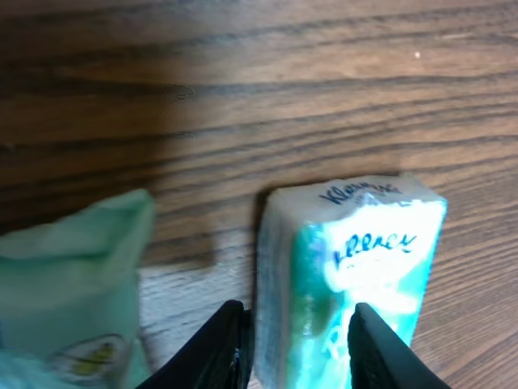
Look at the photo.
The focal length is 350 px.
Euclidean distance to the pale green packet at [43, 280] from fingertips (cm): 6.0
